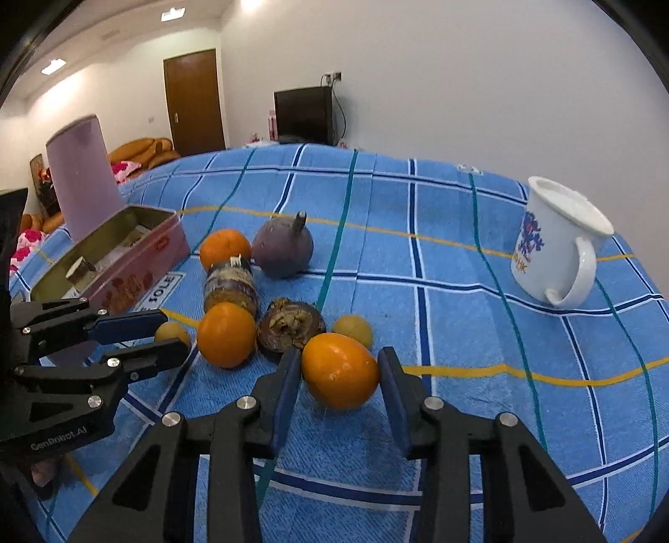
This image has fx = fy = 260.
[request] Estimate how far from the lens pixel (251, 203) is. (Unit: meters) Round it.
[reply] approx. 0.30m
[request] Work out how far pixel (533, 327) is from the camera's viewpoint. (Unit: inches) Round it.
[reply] approx. 6in
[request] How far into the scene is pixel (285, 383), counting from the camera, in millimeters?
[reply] approx. 91mm
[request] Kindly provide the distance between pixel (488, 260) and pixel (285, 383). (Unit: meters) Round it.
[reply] approx. 0.23m
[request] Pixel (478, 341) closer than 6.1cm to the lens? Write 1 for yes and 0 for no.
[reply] 0
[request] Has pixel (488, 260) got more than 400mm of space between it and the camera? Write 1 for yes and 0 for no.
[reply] 0
